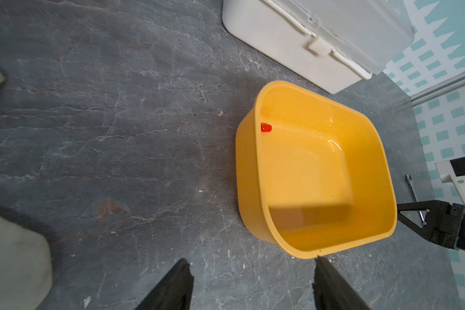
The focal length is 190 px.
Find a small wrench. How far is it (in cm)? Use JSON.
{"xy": [407, 177], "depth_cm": 48.8}
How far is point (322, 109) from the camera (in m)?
0.252
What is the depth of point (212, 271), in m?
0.180
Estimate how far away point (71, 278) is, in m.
0.129
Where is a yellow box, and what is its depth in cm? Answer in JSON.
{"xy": [317, 194], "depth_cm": 27.9}
